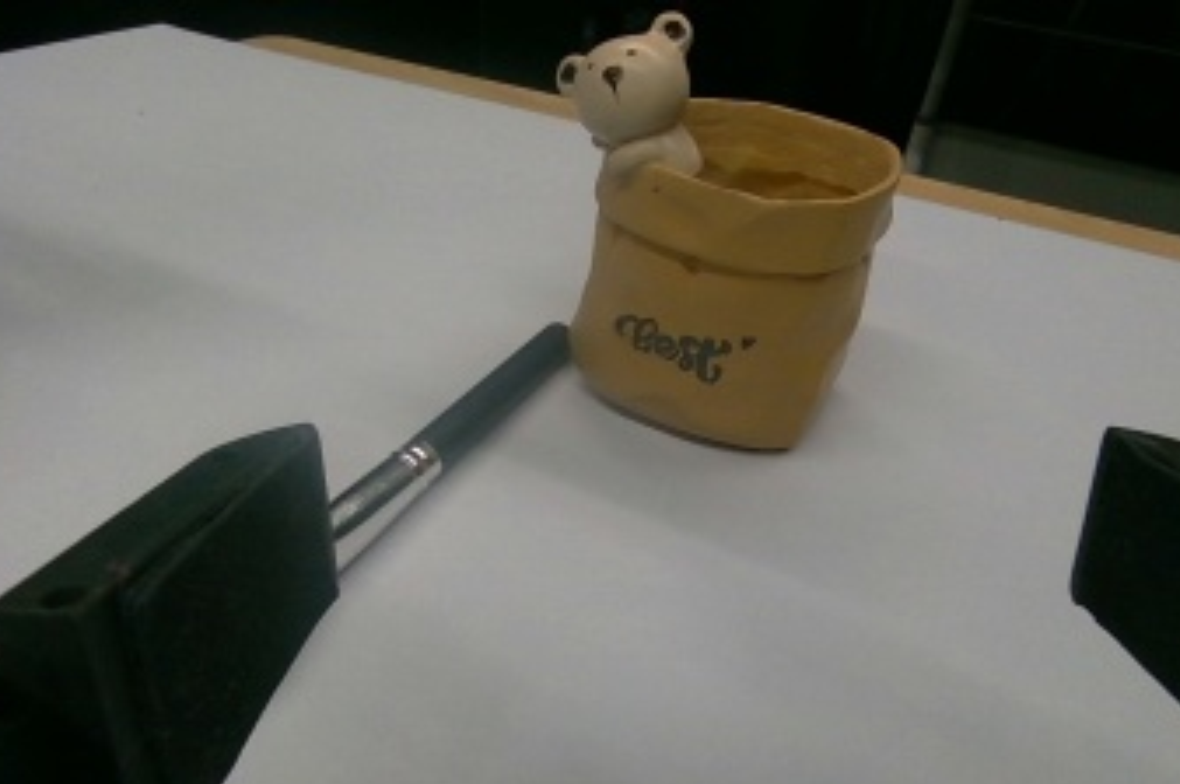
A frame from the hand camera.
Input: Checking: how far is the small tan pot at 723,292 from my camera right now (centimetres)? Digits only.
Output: 18.6
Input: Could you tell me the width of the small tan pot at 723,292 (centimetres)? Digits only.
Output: 7.1
